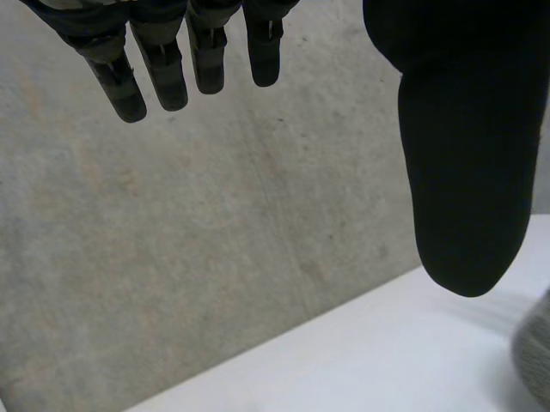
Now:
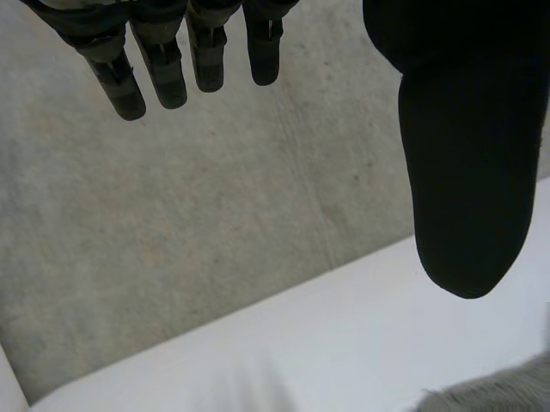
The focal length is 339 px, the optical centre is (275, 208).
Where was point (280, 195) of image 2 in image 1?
[263, 255]
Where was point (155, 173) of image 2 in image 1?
[149, 241]
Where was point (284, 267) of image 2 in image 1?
[266, 320]
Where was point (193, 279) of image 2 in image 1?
[184, 335]
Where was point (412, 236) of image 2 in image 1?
[378, 286]
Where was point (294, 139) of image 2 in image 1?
[275, 205]
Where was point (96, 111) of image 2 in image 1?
[94, 187]
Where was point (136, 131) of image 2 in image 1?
[130, 203]
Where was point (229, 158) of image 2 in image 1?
[216, 224]
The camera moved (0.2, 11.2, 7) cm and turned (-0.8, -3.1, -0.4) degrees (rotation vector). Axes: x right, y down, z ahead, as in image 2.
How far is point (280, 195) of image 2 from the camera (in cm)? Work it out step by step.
In image 1: (263, 255)
Lens distortion: small
Corrected for the turn = (263, 255) rotated by (0.8, 3.1, 0.4) degrees = (281, 250)
Disparity in y = 250 - 195 = 55 px
Pixels from centre = 250 - 208 = 42 px
Depth = (focal length × move down - pixels from centre × move ahead) / disparity = (339 × 11.2 - 42 × 7) / 55 = (3796.8 - 294) / 55 = 3502.8 / 55 = 63.7 cm
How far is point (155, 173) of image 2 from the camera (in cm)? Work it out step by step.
In image 1: (149, 241)
Lens distortion: small
Corrected for the turn = (149, 241) rotated by (0.8, 3.1, 0.4) degrees = (169, 235)
Disparity in y = 235 - 173 = 62 px
Pixels from centre = 235 - 208 = 27 px
Depth = (focal length × move down - pixels from centre × move ahead) / disparity = (339 × 11.2 - 27 × 7) / 62 = (3796.8 - 189) / 62 = 3607.8 / 62 = 58.2 cm
